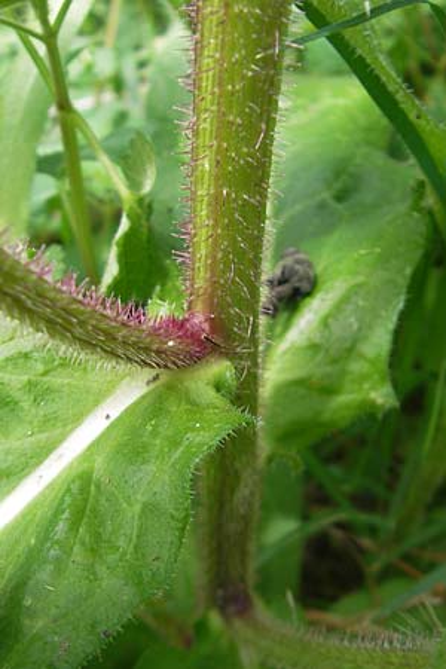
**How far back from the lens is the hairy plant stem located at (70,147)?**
The camera is 239 mm from the hairy plant stem located at (70,147).

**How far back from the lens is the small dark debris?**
The camera is 243 mm from the small dark debris.

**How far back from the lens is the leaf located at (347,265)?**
The camera is 246 mm from the leaf located at (347,265).

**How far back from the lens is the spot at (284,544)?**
The camera is 265 mm from the spot at (284,544).

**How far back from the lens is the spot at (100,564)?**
The camera is 192 mm from the spot at (100,564).

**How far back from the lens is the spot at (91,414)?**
The camera is 206 mm from the spot at (91,414).

